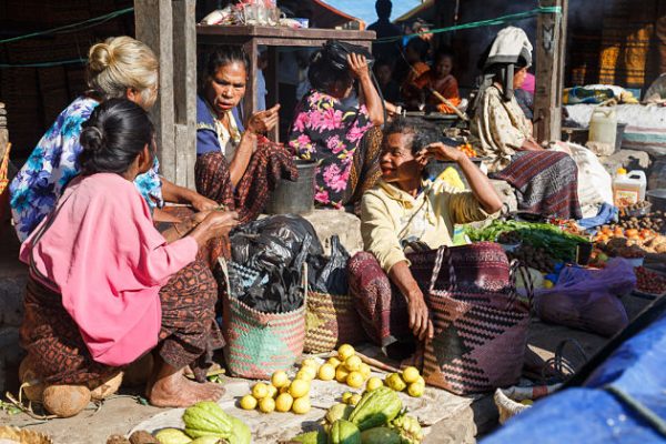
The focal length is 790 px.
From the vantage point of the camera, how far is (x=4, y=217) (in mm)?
4688

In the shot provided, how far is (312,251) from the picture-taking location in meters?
4.68

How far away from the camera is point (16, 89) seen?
8977 millimetres

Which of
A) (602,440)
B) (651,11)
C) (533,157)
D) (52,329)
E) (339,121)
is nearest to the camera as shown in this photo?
(602,440)

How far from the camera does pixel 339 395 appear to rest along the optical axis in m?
3.84

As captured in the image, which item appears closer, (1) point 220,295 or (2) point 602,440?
(2) point 602,440

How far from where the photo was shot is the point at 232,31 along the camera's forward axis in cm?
616

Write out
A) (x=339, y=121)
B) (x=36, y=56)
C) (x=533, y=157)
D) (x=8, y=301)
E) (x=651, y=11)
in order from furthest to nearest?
(x=651, y=11), (x=36, y=56), (x=533, y=157), (x=339, y=121), (x=8, y=301)

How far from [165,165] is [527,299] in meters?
2.33

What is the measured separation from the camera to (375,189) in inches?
170

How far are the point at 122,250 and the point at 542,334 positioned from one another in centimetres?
264

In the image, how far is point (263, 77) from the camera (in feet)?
26.8

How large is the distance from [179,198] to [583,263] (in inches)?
124

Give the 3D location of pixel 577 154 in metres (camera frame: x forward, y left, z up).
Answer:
(8.10, -2.50, 0.69)

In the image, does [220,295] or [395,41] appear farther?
[395,41]

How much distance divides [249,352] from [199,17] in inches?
272

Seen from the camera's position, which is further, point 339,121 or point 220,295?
point 339,121

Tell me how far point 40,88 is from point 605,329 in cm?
707

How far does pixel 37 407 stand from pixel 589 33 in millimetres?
10899

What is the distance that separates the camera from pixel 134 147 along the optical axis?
3.45 meters

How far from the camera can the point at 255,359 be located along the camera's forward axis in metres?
4.00

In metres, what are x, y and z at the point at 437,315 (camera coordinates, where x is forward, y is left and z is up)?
(3.83, -0.51, -0.45)

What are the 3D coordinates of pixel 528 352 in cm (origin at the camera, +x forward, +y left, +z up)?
(416, -103, -69)
